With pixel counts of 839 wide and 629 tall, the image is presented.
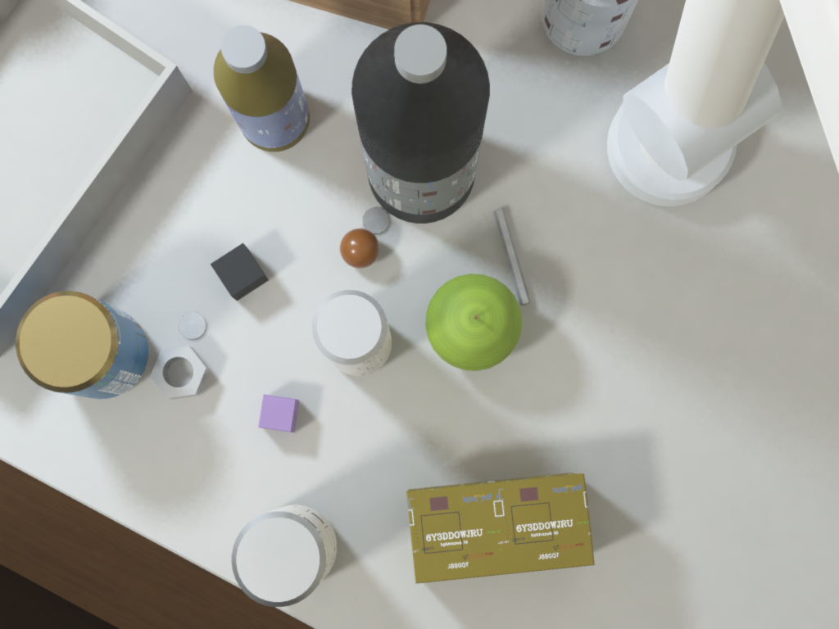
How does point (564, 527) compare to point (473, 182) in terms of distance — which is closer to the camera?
point (564, 527)

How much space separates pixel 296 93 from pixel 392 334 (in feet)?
0.684

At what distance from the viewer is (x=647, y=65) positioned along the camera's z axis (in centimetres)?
104.5

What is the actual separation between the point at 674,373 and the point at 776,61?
0.893ft

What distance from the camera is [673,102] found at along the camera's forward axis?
86.8cm

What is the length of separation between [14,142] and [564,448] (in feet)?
1.678

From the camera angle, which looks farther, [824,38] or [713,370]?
[713,370]

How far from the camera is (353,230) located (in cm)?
100.6

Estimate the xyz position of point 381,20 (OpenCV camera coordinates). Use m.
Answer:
(-0.031, -0.239, 1.032)

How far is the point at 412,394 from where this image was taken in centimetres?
101.6

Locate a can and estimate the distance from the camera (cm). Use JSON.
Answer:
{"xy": [283, 555], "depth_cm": 88.2}

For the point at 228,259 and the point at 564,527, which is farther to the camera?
the point at 228,259

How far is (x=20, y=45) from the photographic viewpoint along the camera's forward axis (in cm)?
104.5

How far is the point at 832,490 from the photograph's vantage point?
1.006 m

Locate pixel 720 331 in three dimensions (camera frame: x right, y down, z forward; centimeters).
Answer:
(24.2, 1.4, 102.0)

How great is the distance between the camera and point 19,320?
1.007 meters

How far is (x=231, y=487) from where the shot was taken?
3.307 ft

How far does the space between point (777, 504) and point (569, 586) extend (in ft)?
0.581
